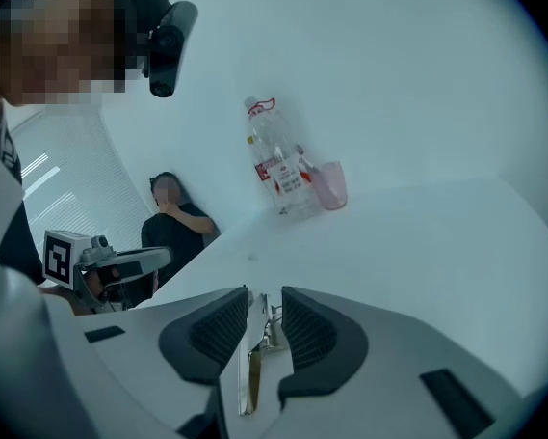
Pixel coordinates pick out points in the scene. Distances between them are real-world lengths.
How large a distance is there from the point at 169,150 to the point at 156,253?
79.3 centimetres

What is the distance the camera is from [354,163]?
32.6cm

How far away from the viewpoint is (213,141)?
0.49m

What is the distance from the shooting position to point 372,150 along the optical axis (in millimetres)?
286

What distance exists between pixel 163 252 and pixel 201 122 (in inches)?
20.18

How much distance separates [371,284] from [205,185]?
2.506 feet

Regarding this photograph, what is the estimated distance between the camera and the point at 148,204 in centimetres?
99.5

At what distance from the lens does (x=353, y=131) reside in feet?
0.92

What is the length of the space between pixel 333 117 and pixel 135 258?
444 millimetres

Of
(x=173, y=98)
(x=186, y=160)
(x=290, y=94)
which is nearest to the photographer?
(x=290, y=94)

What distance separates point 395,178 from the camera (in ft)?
0.93

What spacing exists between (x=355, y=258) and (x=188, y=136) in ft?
2.38

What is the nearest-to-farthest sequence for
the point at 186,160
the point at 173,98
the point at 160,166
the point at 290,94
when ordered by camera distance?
the point at 290,94
the point at 173,98
the point at 186,160
the point at 160,166

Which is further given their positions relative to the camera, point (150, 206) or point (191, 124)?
point (150, 206)

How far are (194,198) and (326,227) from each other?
2.708 ft

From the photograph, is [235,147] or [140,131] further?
[140,131]

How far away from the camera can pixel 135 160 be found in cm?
95.9

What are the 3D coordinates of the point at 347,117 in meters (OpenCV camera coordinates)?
(0.166, -0.226, 0.267)

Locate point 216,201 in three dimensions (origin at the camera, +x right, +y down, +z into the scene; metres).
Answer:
(-0.307, -0.097, 0.735)

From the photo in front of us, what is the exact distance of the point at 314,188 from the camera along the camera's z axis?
366 mm

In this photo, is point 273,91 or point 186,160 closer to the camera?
point 273,91

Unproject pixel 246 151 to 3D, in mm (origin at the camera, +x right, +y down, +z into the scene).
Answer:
(-92, -227, 456)

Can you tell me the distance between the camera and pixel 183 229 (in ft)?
2.84
